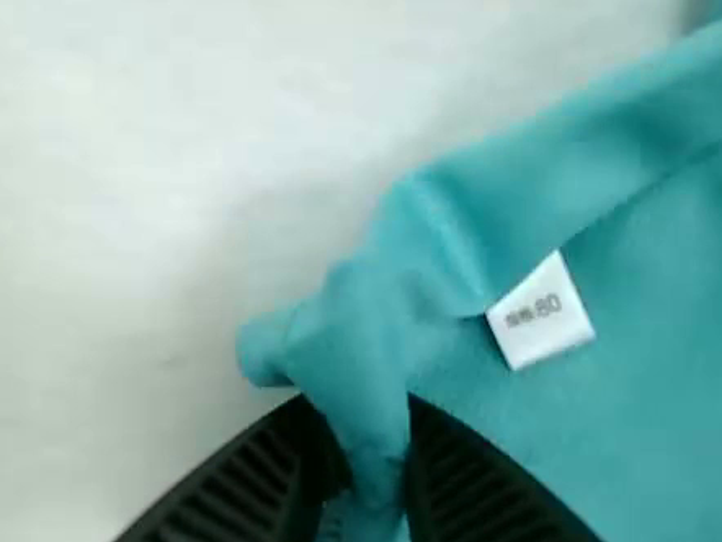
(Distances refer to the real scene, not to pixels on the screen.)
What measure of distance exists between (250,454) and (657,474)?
80 mm

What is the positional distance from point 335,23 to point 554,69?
0.033 metres

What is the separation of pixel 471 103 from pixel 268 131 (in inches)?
1.25

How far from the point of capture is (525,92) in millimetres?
113

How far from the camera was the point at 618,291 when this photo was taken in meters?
0.128

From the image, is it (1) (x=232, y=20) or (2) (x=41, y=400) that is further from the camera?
(2) (x=41, y=400)

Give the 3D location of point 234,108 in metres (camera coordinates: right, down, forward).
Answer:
(-0.019, -0.025, 0.115)

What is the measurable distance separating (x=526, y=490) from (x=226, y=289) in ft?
0.202

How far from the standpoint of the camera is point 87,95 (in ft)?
0.377

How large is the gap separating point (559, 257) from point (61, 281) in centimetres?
8.5

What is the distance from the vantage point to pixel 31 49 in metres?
0.112

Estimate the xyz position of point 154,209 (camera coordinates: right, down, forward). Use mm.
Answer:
(-34, -10, 123)

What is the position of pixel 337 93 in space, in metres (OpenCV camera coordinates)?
(-0.004, -0.027, 0.114)

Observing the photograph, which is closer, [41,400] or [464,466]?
[464,466]

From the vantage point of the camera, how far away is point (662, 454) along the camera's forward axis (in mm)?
137

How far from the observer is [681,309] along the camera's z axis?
5.07 inches

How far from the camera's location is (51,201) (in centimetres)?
12.3

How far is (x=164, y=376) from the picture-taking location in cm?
13.8

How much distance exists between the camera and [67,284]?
0.130 meters
